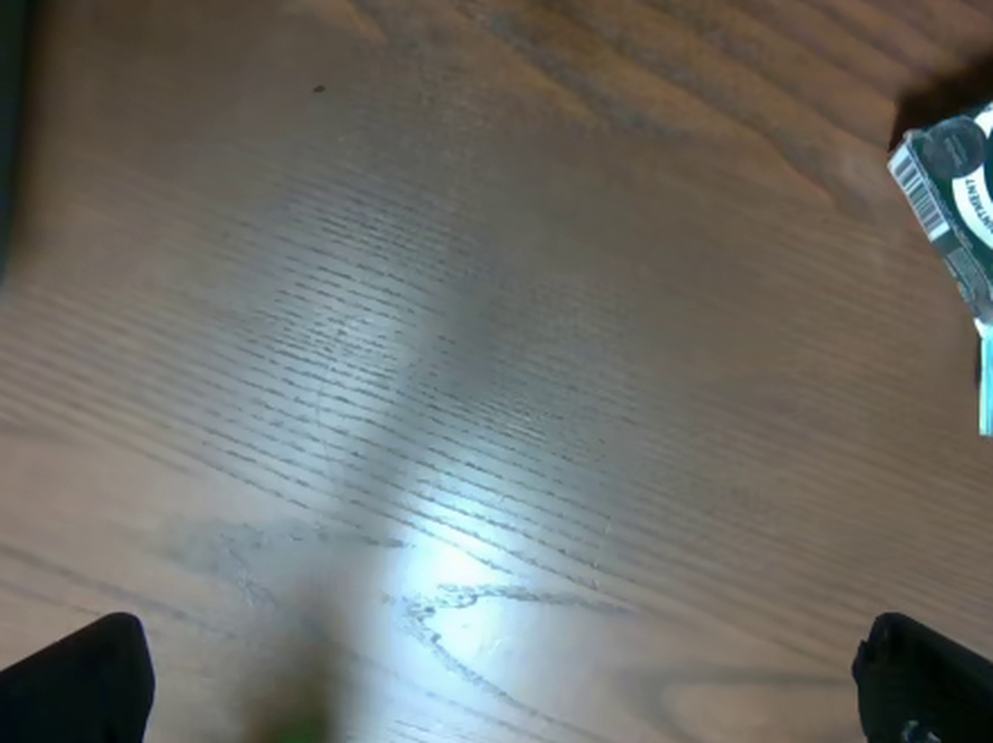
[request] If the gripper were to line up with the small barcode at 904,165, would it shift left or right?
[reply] right
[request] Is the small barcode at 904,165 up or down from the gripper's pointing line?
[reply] up
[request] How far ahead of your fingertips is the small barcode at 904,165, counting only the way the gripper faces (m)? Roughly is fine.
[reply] 0.17
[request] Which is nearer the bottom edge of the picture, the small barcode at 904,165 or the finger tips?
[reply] the finger tips
